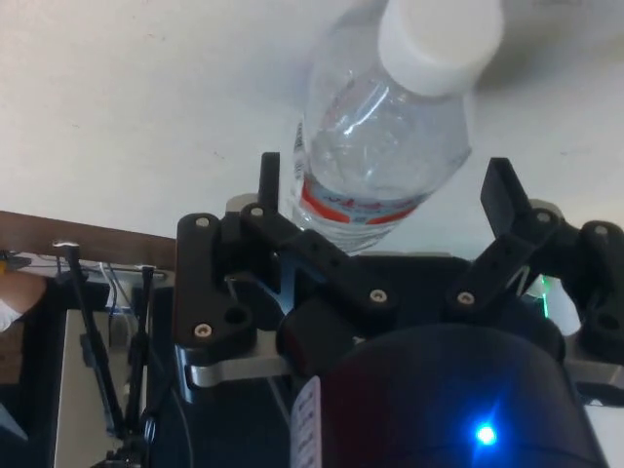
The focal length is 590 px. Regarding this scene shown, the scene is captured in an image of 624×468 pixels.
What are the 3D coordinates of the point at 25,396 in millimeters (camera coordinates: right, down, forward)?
(-1466, 772, 3043)

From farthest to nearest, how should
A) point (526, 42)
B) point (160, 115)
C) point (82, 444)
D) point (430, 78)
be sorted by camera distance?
point (82, 444)
point (160, 115)
point (526, 42)
point (430, 78)

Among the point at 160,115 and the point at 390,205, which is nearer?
the point at 390,205

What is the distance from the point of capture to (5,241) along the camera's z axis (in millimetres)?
1010

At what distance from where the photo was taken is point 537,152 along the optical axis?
34.5 cm

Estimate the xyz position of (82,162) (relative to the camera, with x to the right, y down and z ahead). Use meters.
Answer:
(-0.157, -0.056, 0.405)

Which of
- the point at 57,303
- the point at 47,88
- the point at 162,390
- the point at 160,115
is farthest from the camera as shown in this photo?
the point at 57,303

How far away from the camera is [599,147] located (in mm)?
333

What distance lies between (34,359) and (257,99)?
124.11 inches

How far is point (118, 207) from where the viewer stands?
0.534m

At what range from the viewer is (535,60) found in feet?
0.788

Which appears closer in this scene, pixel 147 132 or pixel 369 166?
pixel 369 166

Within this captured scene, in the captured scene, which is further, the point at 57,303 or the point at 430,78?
the point at 57,303

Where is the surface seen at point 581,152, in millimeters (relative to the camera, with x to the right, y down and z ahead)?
(152, -52, 341)

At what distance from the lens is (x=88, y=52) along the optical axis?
0.821 feet

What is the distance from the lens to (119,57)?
254mm

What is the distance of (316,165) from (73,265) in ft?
2.922

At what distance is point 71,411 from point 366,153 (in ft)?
4.318

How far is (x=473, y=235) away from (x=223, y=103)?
355 mm

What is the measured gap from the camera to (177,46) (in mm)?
242

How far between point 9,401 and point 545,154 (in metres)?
3.215

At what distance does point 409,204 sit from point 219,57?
0.328 ft

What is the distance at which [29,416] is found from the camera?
307.8 cm
